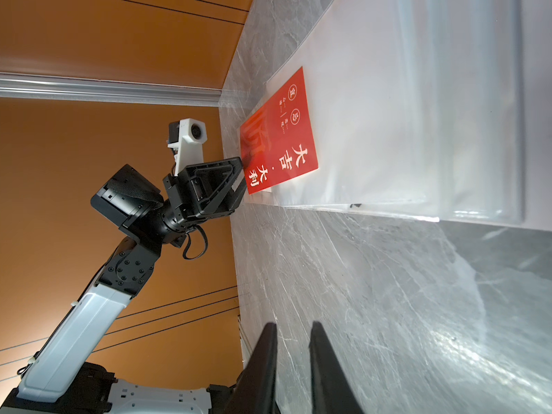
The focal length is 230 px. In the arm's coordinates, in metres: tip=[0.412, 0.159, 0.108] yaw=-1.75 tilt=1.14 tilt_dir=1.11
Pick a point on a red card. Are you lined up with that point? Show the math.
Red card: pixel (277, 141)
Going straight down, the gripper lands at: (443, 280)
Gap right in the picture ~ -0.184 m
Gap up in the picture ~ 0.077 m
Picture right, in the arm's axes = (cos(yaw), sin(yaw)) = (cos(-1.75), sin(-1.75)) = (-0.178, -0.984)
Picture up, in the arm's axes = (-sin(yaw), cos(yaw)) = (0.984, -0.178)
Move = gap right * picture right + gap up * picture up = -0.184 * (-0.178, -0.984) + 0.077 * (0.984, -0.178) = (0.109, 0.167) m
Target = tip + move = (0.412, 0.159) + (0.109, 0.167) = (0.521, 0.326) m
Length of the move = sqrt(0.109**2 + 0.167**2) = 0.199 m
Lined up (within 0.02 m)? 0.199 >= 0.02, so no
